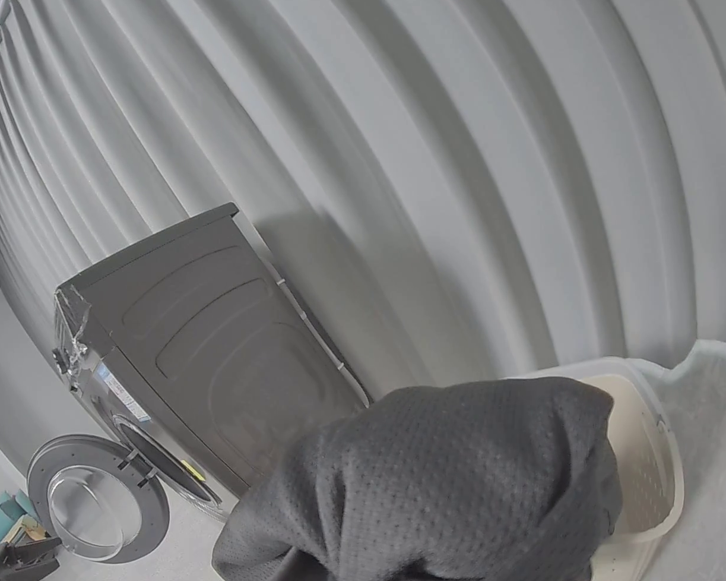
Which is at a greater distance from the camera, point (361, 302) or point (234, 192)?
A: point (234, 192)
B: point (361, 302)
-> B
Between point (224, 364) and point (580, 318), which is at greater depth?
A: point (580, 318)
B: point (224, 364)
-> A
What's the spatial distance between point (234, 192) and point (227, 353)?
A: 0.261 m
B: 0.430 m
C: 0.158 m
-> B
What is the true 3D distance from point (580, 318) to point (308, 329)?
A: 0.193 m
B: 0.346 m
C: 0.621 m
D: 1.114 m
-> C
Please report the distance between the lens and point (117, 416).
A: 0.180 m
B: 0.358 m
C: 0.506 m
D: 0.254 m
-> C
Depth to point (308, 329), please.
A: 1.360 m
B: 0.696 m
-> B
